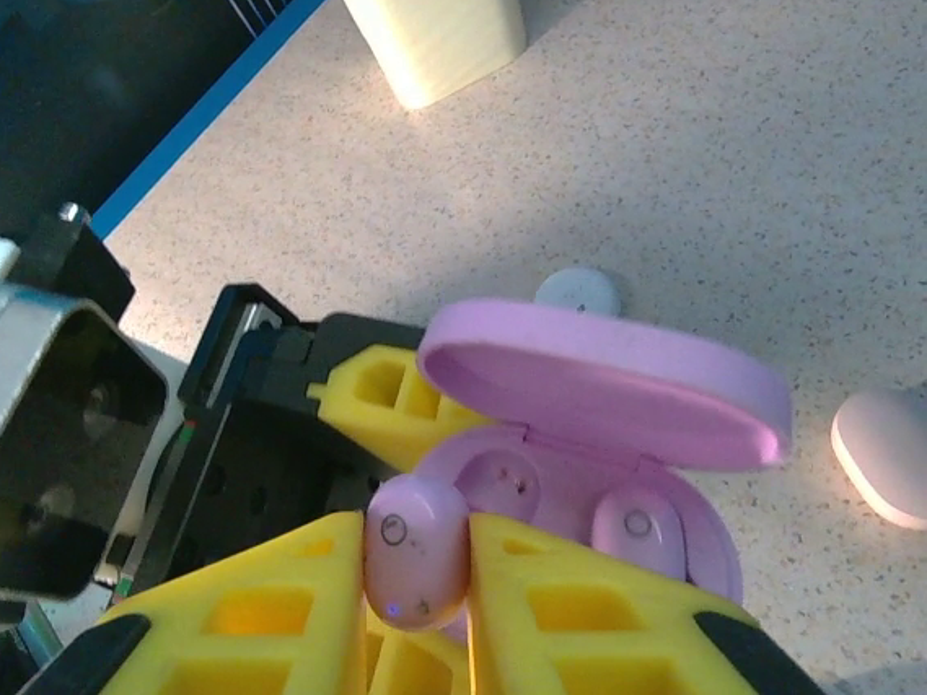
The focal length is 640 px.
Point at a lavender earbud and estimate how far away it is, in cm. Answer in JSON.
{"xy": [414, 552], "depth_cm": 8.4}
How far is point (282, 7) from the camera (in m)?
0.74
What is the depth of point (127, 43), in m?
0.63
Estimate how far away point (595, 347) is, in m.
0.09
